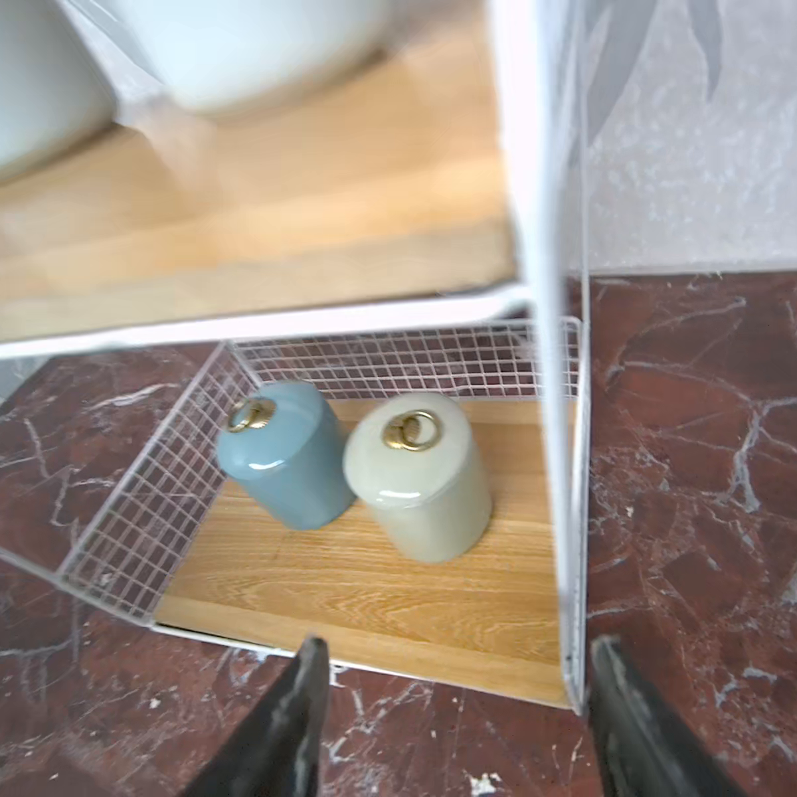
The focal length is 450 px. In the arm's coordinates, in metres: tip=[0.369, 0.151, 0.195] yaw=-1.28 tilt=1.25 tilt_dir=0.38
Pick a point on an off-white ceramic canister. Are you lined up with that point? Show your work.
Off-white ceramic canister: pixel (235, 54)
Going straight down, the gripper lands at: (548, 779)
Error right in the picture ≈ -0.037 m
Error up in the picture ≈ 0.109 m
Picture right, in the arm's axes = (cos(yaw), sin(yaw)) = (cos(-1.28), sin(-1.28)) = (0.287, -0.958)
Picture up, in the arm's axes = (-sin(yaw), cos(yaw)) = (0.958, 0.287)
Move = error right × picture right + error up × picture up = -0.037 × (0.287, -0.958) + 0.109 × (0.958, 0.287) = (0.094, 0.067) m
Goal = tip + move = (0.369, 0.151) + (0.094, 0.067) = (0.463, 0.218) m
Length of the move = √(0.094² + 0.067²) = 0.115 m
Lined up (within 0.02 m)? 0.115 ≥ 0.02, so no
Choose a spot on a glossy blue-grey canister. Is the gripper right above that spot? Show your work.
Glossy blue-grey canister: pixel (279, 443)
Going straight down, the gripper lands at: (548, 779)
Error right in the picture ≈ -0.134 m
Error up in the picture ≈ 0.144 m
Picture right, in the arm's axes = (cos(yaw), sin(yaw)) = (cos(-1.28), sin(-1.28)) = (0.287, -0.958)
Picture up, in the arm's axes = (-sin(yaw), cos(yaw)) = (0.958, 0.287)
Move = error right × picture right + error up × picture up = -0.134 × (0.287, -0.958) + 0.144 × (0.958, 0.287) = (0.099, 0.170) m
Goal = tip + move = (0.369, 0.151) + (0.099, 0.170) = (0.468, 0.321) m
Length of the move = √(0.099² + 0.170²) = 0.197 m
Lined up (within 0.02 m)? 0.197 ≥ 0.02, so no
